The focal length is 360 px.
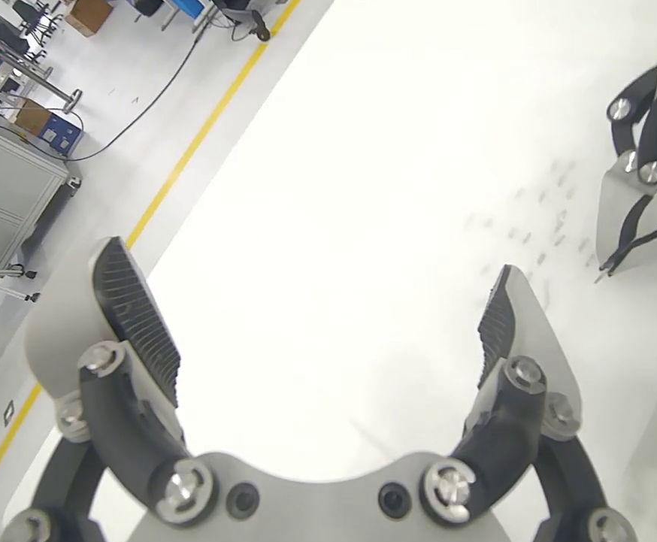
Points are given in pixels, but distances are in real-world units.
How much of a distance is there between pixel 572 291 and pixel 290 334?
201 millimetres

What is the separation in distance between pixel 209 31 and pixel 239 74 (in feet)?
2.697

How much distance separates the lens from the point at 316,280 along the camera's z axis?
0.305 metres

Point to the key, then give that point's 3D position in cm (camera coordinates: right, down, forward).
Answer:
[604, 276], at (16.0, 0.3, 20.4)

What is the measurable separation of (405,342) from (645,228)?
0.147 m

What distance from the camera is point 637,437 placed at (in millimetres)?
176

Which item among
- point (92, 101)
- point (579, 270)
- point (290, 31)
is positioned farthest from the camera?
point (92, 101)

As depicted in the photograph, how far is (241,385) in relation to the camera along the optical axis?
307 millimetres

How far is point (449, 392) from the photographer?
22.6cm

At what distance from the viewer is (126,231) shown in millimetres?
2019

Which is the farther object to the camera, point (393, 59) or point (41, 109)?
point (41, 109)

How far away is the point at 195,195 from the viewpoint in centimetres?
175.9

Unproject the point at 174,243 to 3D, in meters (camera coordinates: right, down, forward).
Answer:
(-0.183, -0.032, 0.426)

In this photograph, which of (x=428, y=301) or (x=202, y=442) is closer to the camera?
(x=428, y=301)

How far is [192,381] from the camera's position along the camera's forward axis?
337 millimetres

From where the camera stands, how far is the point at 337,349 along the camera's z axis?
274 millimetres

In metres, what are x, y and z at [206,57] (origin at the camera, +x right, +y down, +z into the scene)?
(-0.824, -1.437, 2.314)

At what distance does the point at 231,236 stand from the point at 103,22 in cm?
631.6
